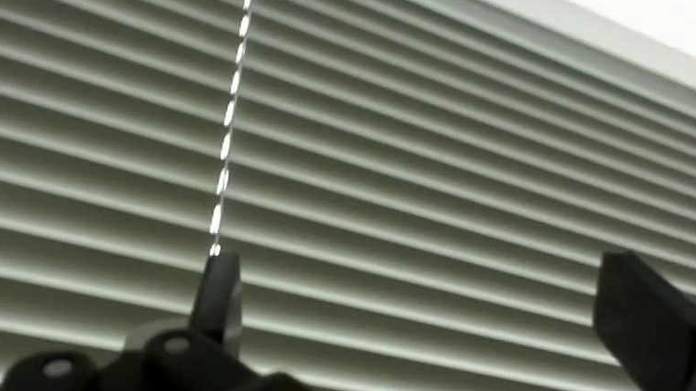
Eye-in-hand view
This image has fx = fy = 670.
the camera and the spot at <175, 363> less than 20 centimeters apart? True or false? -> True
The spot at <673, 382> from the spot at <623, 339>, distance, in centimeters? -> About 2.0 centimeters apart.
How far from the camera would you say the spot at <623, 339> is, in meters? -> 0.154 meters from the camera.
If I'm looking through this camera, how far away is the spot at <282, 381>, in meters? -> Around 0.098 meters.
